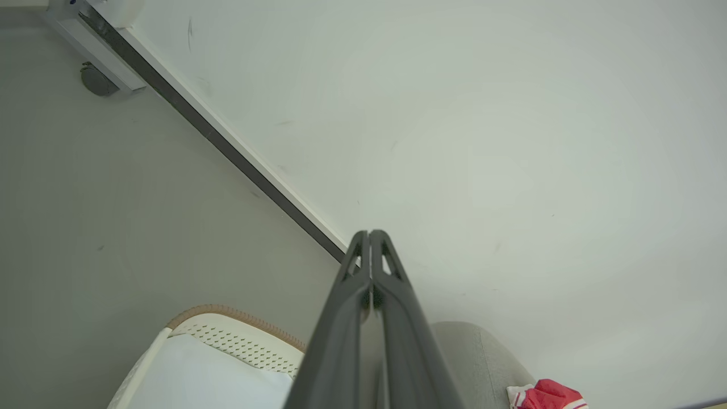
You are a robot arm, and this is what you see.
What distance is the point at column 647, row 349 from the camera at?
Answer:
The depth is 965mm.
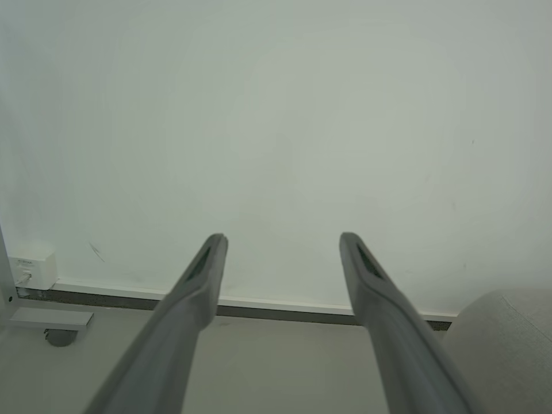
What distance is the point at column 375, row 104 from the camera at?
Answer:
The depth is 624mm.
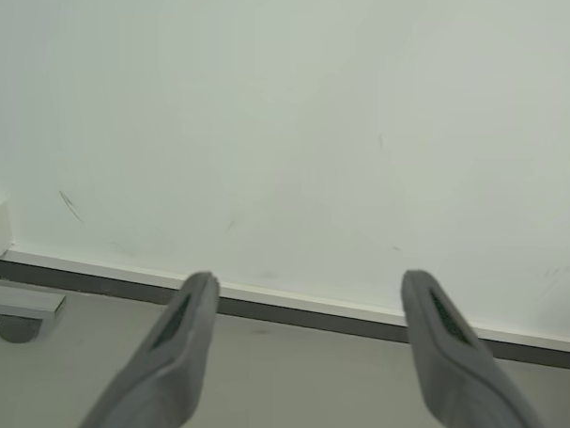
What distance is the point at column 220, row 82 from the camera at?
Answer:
The depth is 653mm.
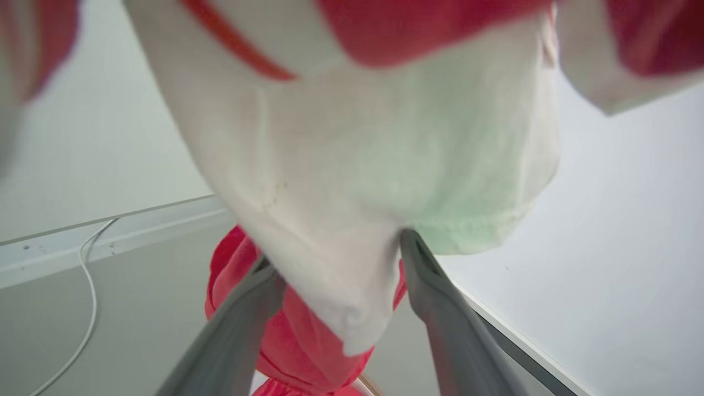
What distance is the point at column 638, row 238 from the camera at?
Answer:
The depth is 428mm.
